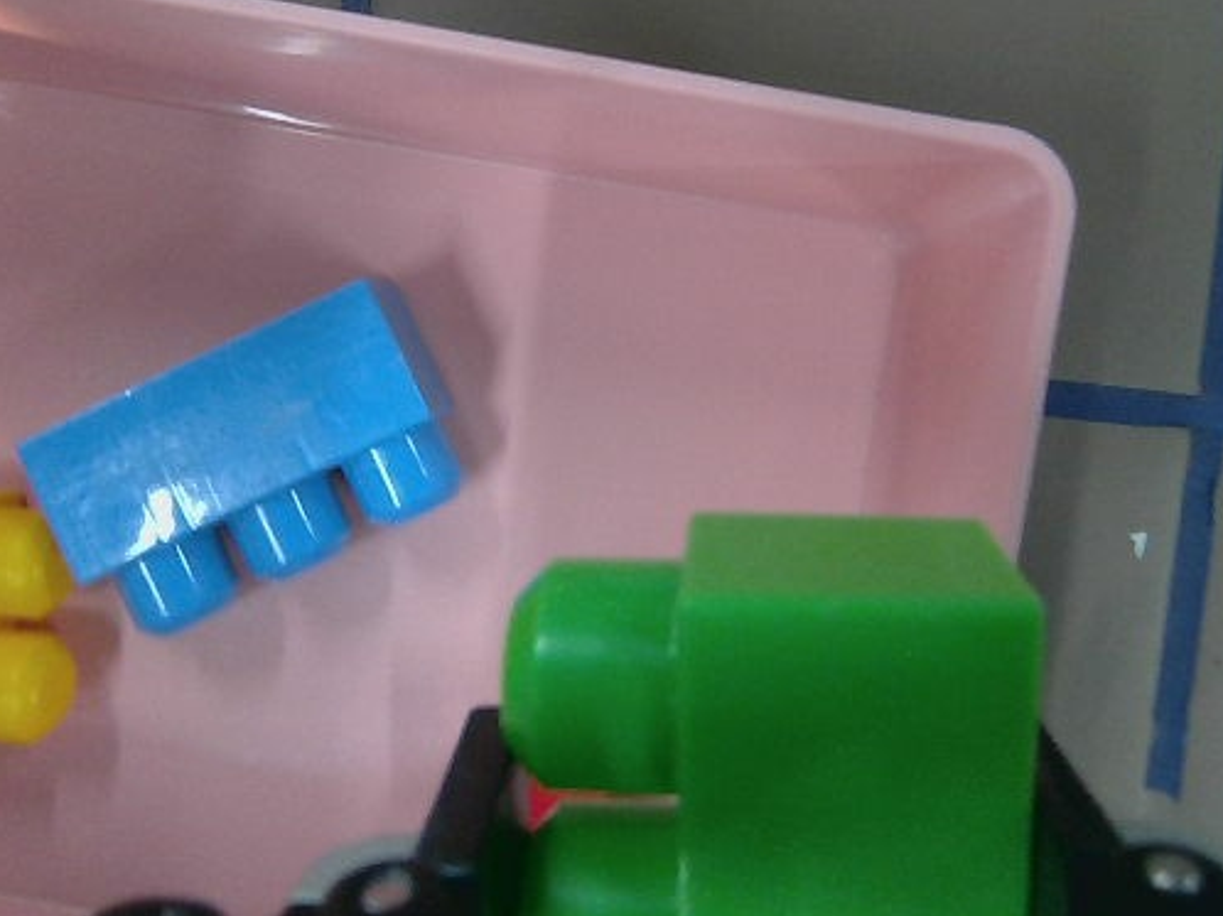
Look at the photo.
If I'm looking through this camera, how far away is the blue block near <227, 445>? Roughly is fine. approximately 27 centimeters
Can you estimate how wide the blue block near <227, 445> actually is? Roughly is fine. approximately 6 centimeters
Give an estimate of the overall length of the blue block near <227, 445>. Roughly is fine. approximately 10 centimeters
